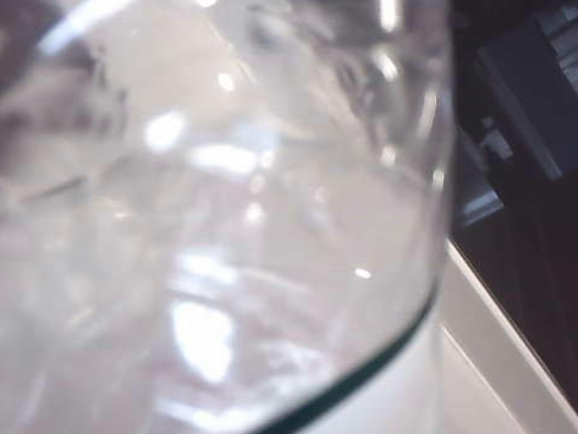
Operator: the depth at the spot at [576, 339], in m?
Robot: 0.517m or so.
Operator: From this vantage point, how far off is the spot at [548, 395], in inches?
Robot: That's 20.8in.
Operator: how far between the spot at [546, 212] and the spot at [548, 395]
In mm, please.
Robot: They're about 178mm apart.
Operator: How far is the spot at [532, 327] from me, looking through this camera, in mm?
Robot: Approximately 524mm.
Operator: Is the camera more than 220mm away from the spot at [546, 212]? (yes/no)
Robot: yes
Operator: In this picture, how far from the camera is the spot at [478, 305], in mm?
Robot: Around 505mm.
